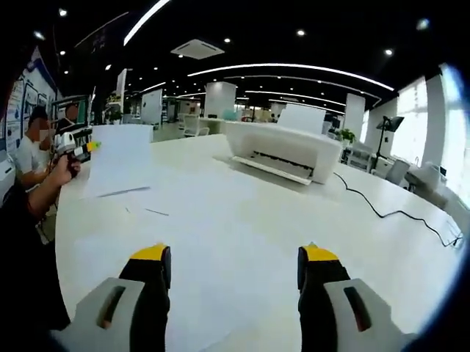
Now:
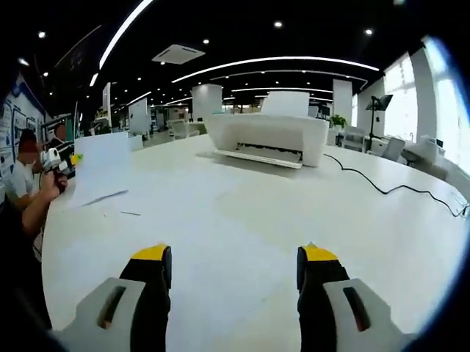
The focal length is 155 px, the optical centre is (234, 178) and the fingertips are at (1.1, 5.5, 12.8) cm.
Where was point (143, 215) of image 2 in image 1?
[169, 214]
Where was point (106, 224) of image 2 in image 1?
[128, 219]
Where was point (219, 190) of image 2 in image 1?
[234, 196]
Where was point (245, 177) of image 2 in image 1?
[259, 187]
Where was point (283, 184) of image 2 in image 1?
[292, 197]
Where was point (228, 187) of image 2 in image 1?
[243, 194]
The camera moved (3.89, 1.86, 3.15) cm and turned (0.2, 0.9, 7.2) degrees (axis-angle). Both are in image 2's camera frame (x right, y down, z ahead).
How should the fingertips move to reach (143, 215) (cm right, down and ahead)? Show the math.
Match in image 1: (169, 214)
Lens distortion: too large to triangulate
Estimated depth ≈ 22.2 cm
Right of the camera ≈ -15.2 cm
Down from the camera ≈ 6.1 cm
Offset = (right, down, depth) - fingertips = (-15.2, 6.1, 22.2) - (1.1, 5.5, 12.8) = (-16.3, 0.6, 9.4) cm
Between the fingers? no
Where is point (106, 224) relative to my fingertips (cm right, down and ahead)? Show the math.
Match in image 1: (128, 219)
Lens distortion: too large to triangulate
Estimated depth ≈ 18.7 cm
Right of the camera ≈ -21.5 cm
Down from the camera ≈ 7.7 cm
Offset = (right, down, depth) - fingertips = (-21.5, 7.7, 18.7) - (1.1, 5.5, 12.8) = (-22.6, 2.2, 5.9) cm
Between the fingers? no
